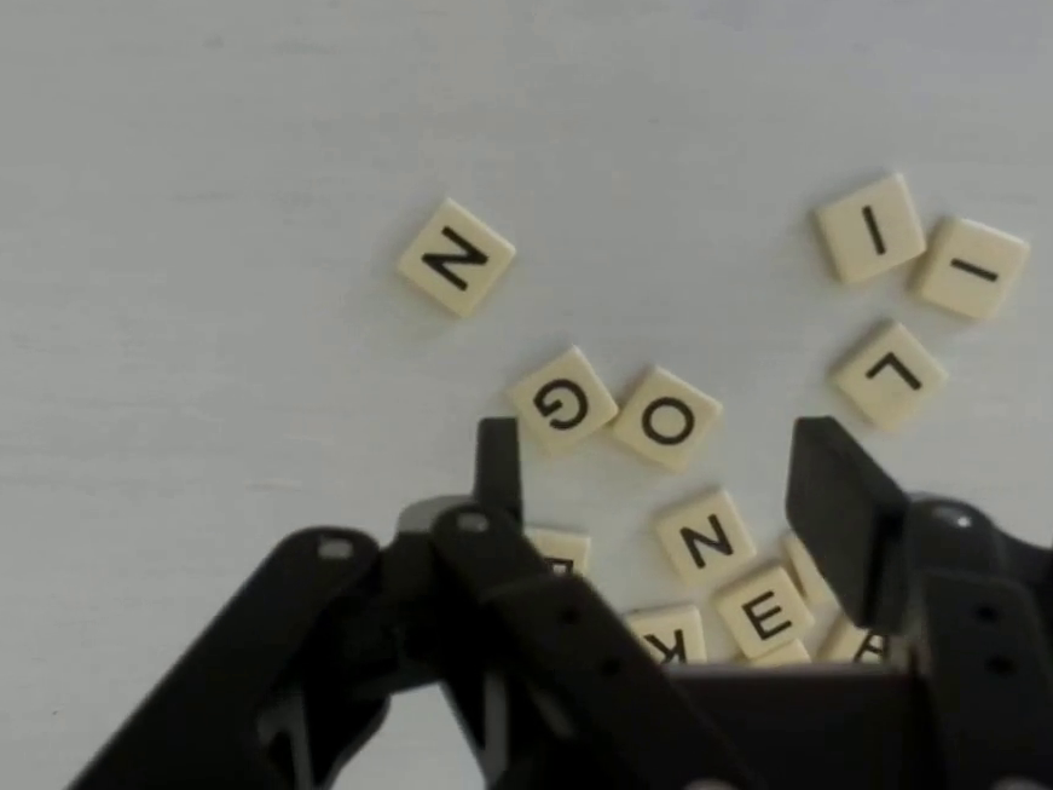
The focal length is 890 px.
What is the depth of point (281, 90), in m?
0.178
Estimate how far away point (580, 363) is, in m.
0.193
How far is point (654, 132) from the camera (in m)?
0.182
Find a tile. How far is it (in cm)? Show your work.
Location: (455, 259)
Endpoints: (419, 231), (492, 287)
Size in pixels = sqrt((492 - 419)^2 + (287 - 231)^2) = 92 px
True size: about 1.9 cm
Distance from the camera = focal length * true size / size in pixels = 890 * 1.9 / 92 = 18.4 cm
